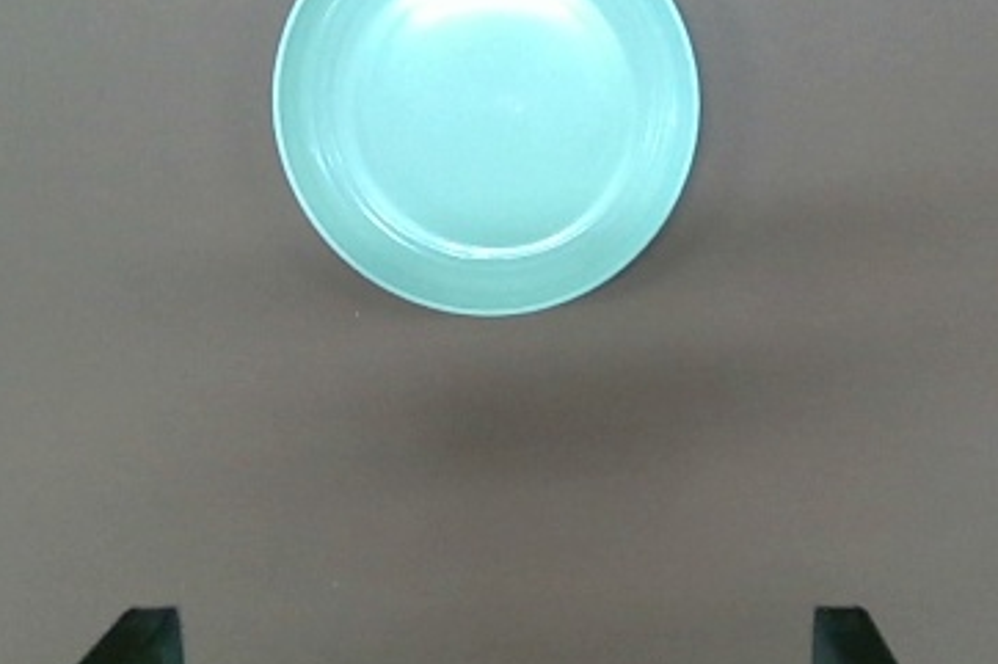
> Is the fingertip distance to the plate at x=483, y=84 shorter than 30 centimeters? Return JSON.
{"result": false}
